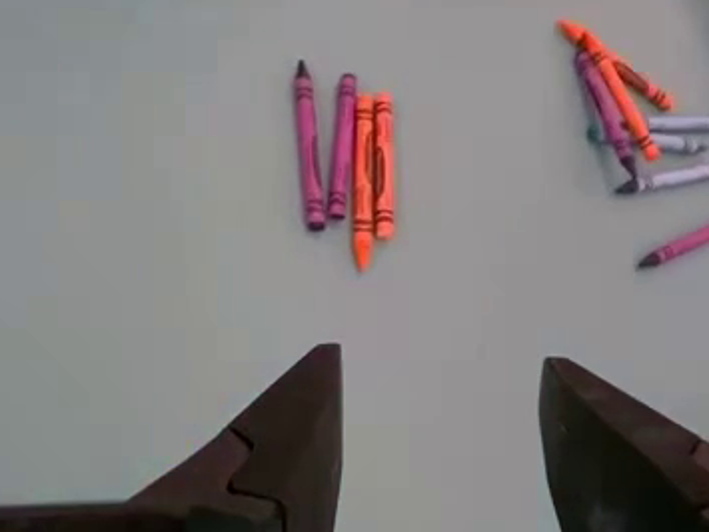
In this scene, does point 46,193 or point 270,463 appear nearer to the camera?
point 270,463

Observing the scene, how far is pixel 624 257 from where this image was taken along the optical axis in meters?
0.368

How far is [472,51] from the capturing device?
1.248 feet

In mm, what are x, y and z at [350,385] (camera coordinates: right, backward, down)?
(-2, -292, 53)

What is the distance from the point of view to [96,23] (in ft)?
1.014

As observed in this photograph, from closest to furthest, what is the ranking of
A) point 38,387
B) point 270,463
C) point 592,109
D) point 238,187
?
point 270,463 → point 38,387 → point 238,187 → point 592,109

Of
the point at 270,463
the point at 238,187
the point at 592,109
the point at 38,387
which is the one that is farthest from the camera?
the point at 592,109

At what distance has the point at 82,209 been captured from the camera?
0.280 meters

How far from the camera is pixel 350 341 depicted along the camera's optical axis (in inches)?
11.78

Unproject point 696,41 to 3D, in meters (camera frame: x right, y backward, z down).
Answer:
(0.243, -0.452, -0.160)

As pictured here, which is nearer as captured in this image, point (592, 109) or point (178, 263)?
point (178, 263)

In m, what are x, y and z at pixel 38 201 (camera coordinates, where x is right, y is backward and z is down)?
(-0.130, -0.275, -0.027)

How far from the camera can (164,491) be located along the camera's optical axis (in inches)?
2.44

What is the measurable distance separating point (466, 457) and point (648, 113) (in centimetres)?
25.7

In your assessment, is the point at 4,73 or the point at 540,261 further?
the point at 540,261

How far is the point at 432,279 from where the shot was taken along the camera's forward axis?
323mm

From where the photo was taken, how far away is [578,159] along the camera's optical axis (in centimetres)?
38.1

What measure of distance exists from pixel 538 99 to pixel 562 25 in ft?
0.203

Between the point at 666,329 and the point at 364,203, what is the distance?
0.189m

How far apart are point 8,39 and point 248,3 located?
0.375 ft

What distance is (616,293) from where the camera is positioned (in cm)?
35.7

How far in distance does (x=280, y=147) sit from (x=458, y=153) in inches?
3.87

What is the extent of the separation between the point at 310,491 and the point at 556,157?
33.5 cm
